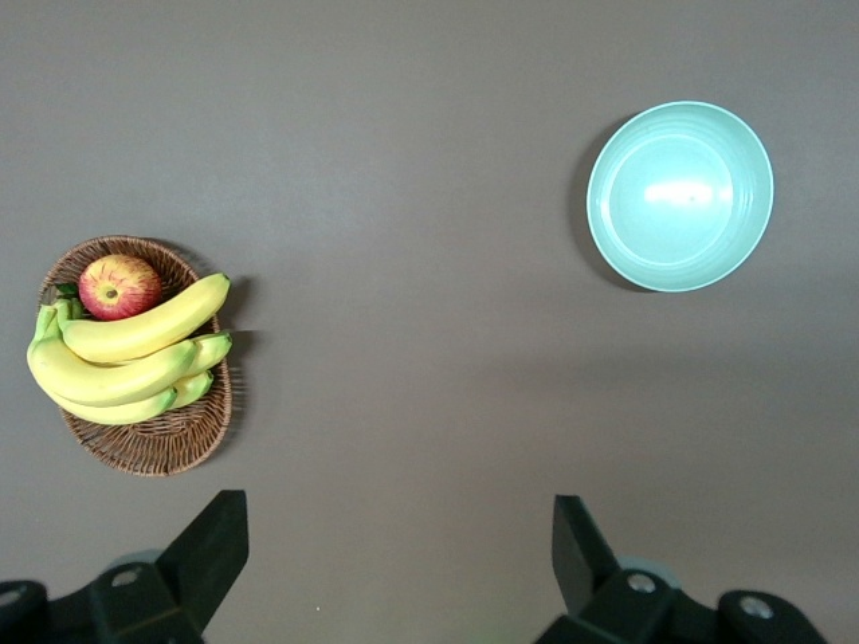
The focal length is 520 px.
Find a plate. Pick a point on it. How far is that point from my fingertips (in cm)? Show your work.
Where the fingertips would meet: pixel (401, 524), depth ≈ 16.4 cm
Plate: pixel (681, 188), depth ≈ 56.7 cm
Forward = object depth − fingertip depth = 56.7 − 16.4 = 40.3 cm
Right of the fingertips ≈ 28.2 cm
Down from the fingertips ≈ -21.5 cm
Distance = √(forward² + right² + down²) = √(40.3² + 28.2² + (-21.5)²) = 53.7 cm
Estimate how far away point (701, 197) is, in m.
0.569
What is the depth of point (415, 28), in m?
0.546
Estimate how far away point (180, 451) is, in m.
0.610
